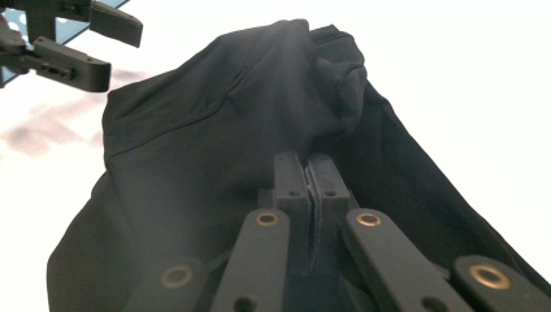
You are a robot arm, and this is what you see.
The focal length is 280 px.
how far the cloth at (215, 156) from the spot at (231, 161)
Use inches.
0.5 in.
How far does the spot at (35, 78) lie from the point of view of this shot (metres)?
0.300 m.
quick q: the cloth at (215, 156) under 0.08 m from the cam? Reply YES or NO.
NO.
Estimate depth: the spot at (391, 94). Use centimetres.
18.4 cm.
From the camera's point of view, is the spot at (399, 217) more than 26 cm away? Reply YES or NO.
NO.
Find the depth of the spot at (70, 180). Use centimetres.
20.4 cm.
